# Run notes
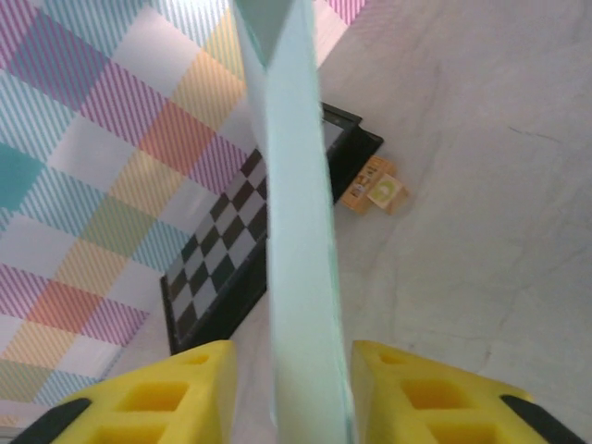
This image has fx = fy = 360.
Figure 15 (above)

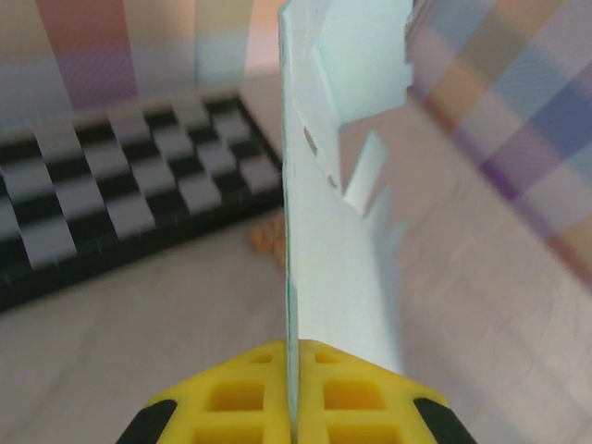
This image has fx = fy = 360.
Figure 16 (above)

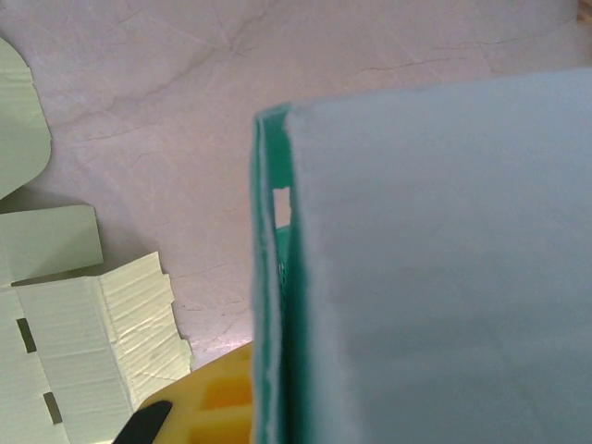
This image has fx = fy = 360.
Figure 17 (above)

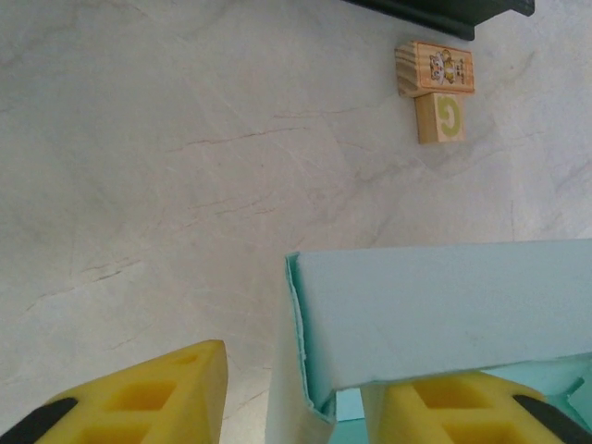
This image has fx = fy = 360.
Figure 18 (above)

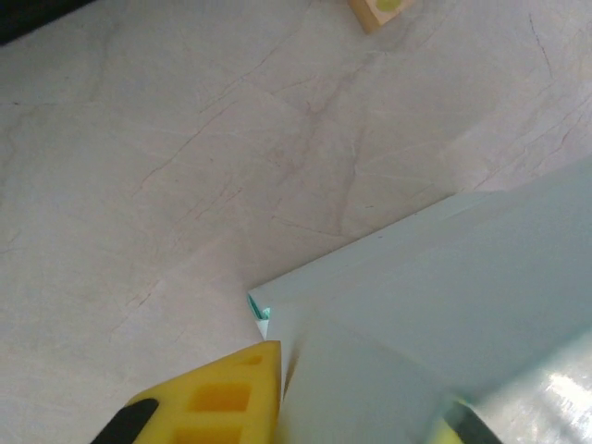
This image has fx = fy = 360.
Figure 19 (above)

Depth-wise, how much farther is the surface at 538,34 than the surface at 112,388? 55 mm.
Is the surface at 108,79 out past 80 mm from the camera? Yes.
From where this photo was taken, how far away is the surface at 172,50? 183 mm.
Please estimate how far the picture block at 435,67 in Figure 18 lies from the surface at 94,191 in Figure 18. 200 mm.
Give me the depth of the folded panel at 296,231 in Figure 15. 78 mm.
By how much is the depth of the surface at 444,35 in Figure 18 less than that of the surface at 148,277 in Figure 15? 401 mm.
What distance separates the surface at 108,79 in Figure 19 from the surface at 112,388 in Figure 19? 158 mm.
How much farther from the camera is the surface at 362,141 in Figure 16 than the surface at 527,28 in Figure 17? 377 mm.
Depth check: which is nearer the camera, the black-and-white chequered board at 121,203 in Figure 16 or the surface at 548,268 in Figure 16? The black-and-white chequered board at 121,203 in Figure 16.
